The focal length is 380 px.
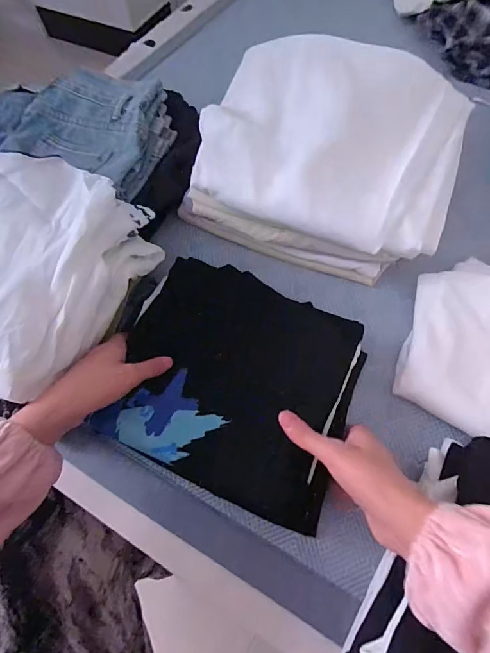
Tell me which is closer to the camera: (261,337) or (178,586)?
(261,337)

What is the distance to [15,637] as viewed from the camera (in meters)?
0.351

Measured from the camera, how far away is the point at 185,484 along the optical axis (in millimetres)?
390

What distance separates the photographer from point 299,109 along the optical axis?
47.3 cm

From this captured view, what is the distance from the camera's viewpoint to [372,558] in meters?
0.357

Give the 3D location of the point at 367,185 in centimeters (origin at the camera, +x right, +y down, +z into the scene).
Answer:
(13.9, -16.1, 43.2)

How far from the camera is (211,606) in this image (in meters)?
0.698

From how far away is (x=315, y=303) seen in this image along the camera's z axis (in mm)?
495

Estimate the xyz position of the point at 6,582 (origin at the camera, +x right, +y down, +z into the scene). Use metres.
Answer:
(-0.228, 0.244, 0.362)

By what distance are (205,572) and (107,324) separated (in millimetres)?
558

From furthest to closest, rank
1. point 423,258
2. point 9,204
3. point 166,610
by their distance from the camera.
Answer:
point 166,610 > point 423,258 > point 9,204

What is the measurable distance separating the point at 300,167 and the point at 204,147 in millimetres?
127

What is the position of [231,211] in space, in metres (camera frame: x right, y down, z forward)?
(-0.018, -0.146, 0.482)

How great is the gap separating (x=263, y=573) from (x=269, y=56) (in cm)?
64.1

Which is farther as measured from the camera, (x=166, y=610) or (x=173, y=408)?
(x=166, y=610)

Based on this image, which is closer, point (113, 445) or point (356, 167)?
point (113, 445)

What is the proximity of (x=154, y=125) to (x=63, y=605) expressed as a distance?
1.910 feet

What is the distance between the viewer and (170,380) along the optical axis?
39.8cm

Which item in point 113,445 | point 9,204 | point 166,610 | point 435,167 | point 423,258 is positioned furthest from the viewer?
point 166,610

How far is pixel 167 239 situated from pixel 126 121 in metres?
0.173

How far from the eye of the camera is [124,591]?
1.448 ft

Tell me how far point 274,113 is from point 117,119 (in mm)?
226

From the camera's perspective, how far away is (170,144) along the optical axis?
22.13 inches
